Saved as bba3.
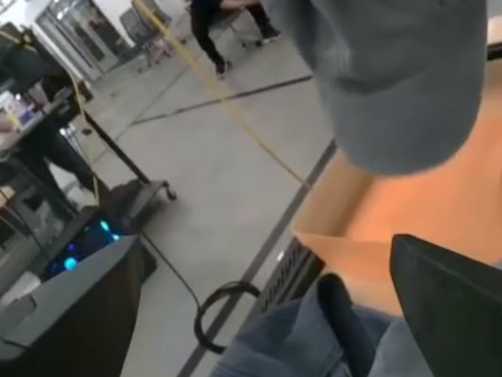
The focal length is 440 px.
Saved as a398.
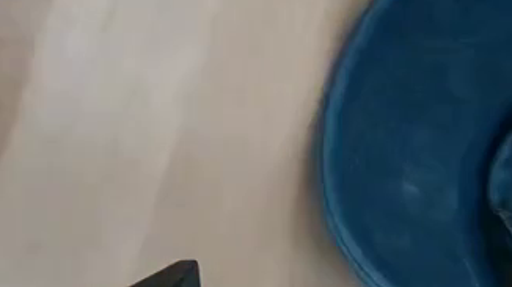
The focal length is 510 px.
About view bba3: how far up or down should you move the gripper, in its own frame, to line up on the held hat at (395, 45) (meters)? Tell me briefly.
A correction of 0.036 m up.
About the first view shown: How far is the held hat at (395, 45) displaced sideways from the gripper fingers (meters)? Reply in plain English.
0.098 m right to line up with the held hat at (395, 45).
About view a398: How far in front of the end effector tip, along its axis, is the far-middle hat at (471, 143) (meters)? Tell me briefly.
Roughly 0.125 m.
